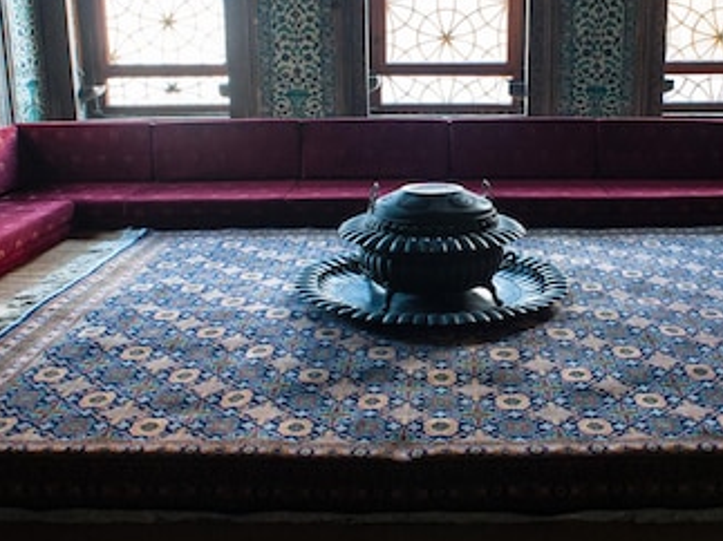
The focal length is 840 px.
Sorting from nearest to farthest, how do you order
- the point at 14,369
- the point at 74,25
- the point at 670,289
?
the point at 14,369 < the point at 670,289 < the point at 74,25

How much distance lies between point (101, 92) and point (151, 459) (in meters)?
4.34

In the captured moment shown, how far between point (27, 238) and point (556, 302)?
2.42 metres

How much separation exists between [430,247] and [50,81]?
12.6 ft

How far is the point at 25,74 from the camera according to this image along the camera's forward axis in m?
5.48

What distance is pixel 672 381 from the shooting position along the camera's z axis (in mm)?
2477

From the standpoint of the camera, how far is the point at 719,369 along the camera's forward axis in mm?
2541

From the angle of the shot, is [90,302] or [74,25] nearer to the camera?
[90,302]

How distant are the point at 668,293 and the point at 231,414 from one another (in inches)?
70.5

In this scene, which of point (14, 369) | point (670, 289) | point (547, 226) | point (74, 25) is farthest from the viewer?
point (74, 25)

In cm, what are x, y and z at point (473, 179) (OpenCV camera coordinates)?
(64, -52, 473)

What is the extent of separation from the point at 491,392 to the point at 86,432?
3.60 ft

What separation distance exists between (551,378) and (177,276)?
70.8 inches

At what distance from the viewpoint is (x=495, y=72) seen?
567 centimetres

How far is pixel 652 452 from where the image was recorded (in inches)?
82.0

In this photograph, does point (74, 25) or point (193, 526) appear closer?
point (193, 526)

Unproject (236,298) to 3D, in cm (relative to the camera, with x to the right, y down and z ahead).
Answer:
(-48, 10, 338)

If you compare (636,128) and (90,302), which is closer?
(90,302)

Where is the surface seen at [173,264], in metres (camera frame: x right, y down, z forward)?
(-0.82, -0.03, 3.85)

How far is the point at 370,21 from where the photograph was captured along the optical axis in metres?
5.63

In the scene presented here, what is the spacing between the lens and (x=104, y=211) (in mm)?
4528

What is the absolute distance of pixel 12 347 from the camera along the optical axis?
2963 mm

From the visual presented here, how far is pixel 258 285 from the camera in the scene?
11.6 ft
